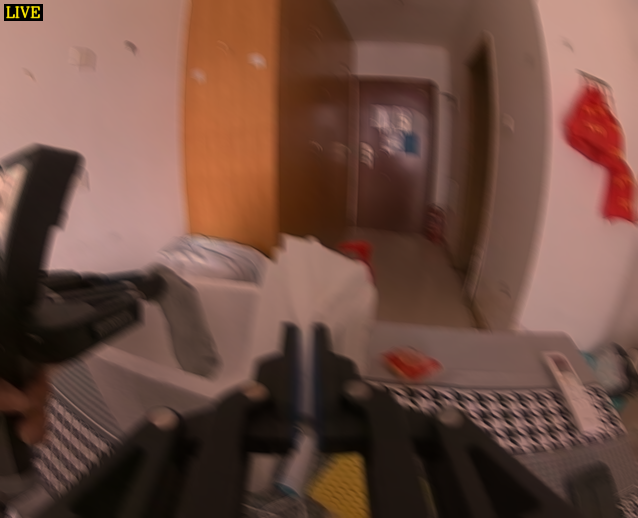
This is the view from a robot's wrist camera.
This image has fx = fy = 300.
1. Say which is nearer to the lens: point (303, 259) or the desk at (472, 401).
Point (303, 259).
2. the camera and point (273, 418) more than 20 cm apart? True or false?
False.
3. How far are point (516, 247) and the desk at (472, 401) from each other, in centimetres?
127.4 cm.
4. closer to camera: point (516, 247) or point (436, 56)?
Point (516, 247).
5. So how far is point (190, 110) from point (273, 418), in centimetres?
171.1 cm.
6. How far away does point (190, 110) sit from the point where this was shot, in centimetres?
137.4 cm.
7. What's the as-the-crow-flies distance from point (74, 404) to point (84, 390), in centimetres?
3.5 cm.
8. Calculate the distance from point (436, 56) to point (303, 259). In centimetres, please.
405.1 cm.
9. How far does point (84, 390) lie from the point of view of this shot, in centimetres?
31.6 cm.
